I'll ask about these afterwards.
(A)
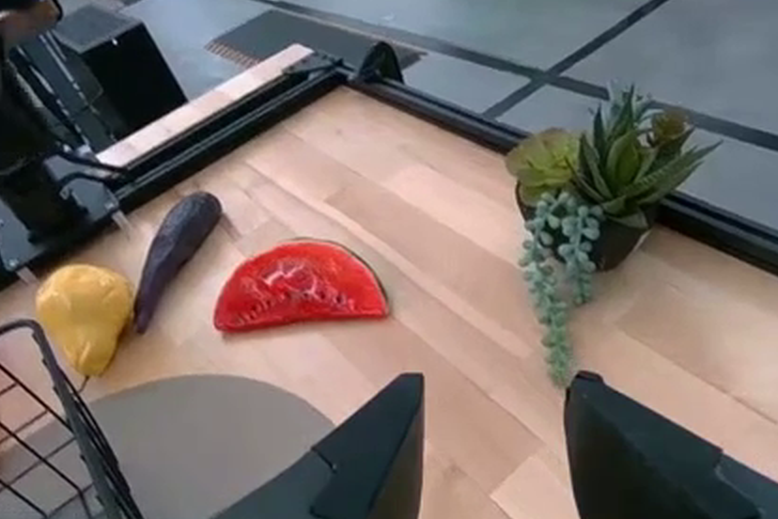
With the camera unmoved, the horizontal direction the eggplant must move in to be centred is right.
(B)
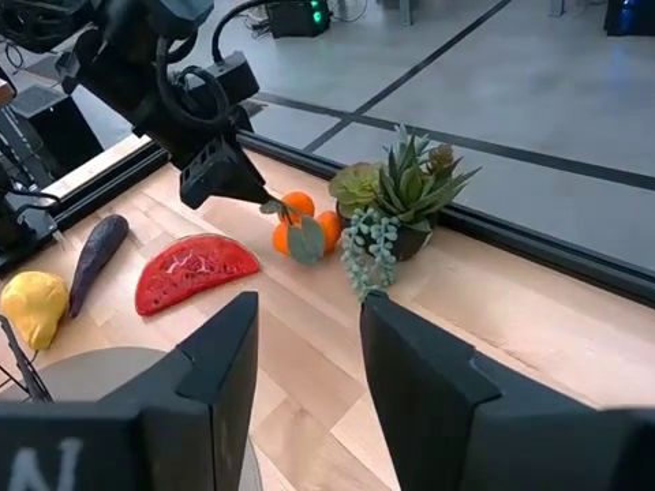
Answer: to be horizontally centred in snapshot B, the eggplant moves right.
